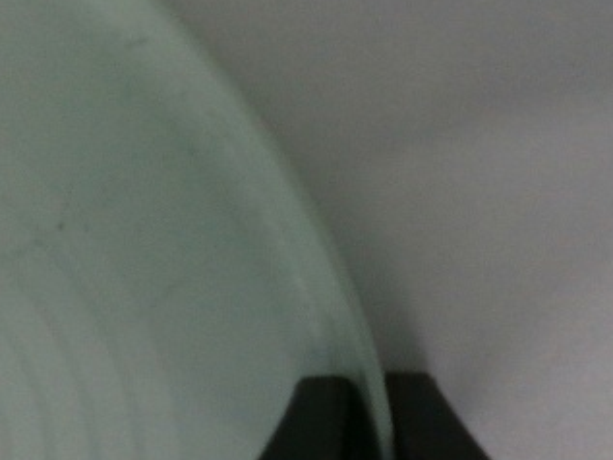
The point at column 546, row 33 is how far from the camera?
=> 98 millimeters
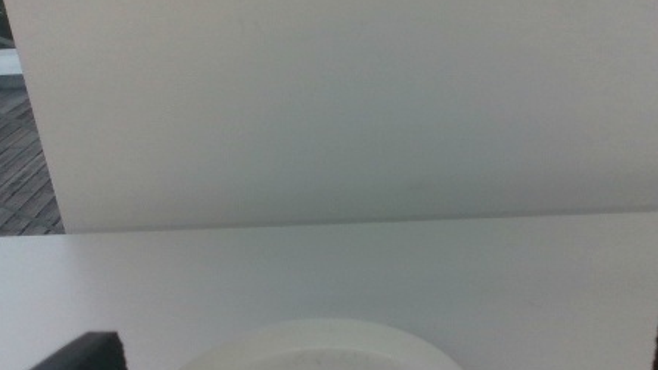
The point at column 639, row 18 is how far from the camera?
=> 556 millimeters
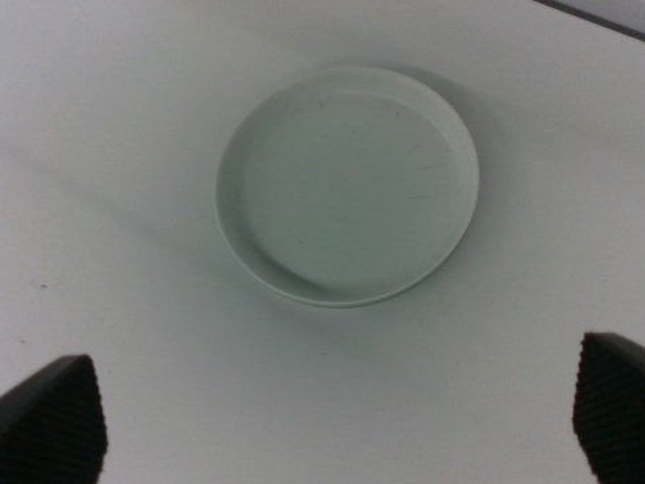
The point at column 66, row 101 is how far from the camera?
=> 503 millimeters
